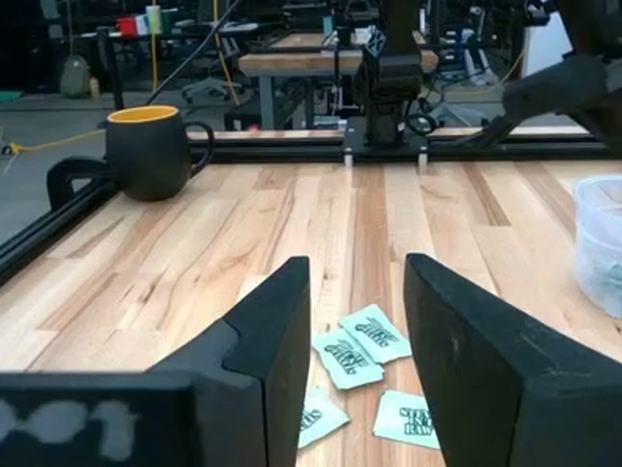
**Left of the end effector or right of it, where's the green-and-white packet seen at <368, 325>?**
Right.

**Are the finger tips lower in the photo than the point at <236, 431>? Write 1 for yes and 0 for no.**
0.

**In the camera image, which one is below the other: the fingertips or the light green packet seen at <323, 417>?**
The light green packet seen at <323, 417>.

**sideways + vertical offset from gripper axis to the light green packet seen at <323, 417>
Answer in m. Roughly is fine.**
Left 0.01 metres / down 0.18 metres.

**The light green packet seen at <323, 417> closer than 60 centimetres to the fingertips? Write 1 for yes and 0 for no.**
1

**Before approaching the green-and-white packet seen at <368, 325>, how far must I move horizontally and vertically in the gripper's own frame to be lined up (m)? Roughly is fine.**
Right 0.03 metres / down 0.17 metres.

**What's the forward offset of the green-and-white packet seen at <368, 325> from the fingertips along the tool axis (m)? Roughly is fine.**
0.23 metres.

